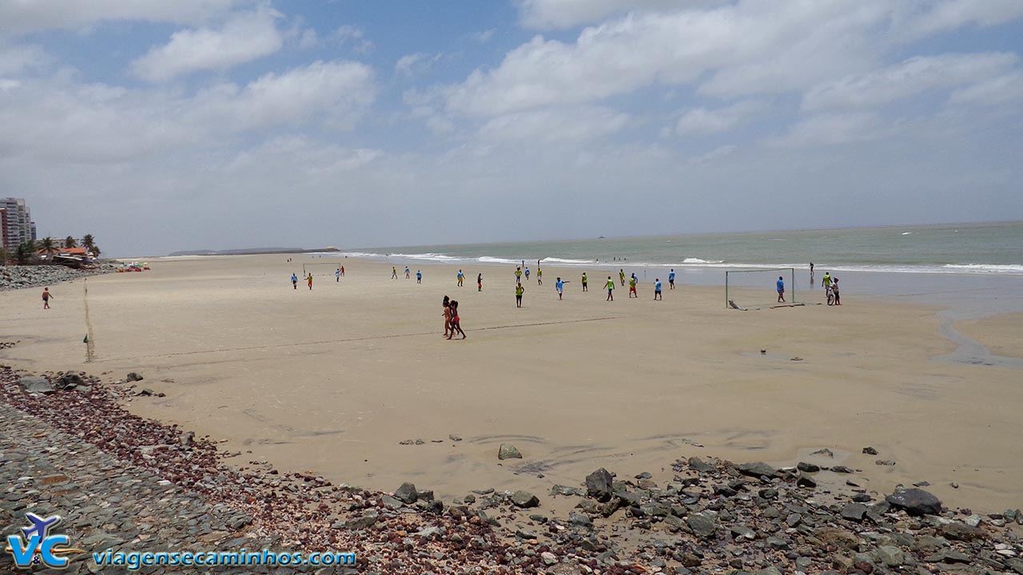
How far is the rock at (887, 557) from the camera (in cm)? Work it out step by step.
Edge pixels: (874, 553), (904, 553)
Real size ~ 27.9 cm
Size in the image = 904 - 874 = 30 px
Focal length ~ 610 px
Depth = focal length * real size / size in the image = 610 * 27.9 / 30 = 567.3 cm
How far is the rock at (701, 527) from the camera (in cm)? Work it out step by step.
Edge pixels: (687, 524), (717, 524)
Real size ~ 31.3 cm
Size in the image = 717 - 687 = 30 px
Depth = focal length * real size / size in the image = 610 * 31.3 / 30 = 636.4 cm
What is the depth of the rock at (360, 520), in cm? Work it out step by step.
Edge pixels: (349, 529), (378, 513)
Real size ~ 33.7 cm
Size in the image = sqrt((378 - 349)**2 + (529 - 513)**2) = 33 px
Depth = focal length * real size / size in the image = 610 * 33.7 / 33 = 622.9 cm
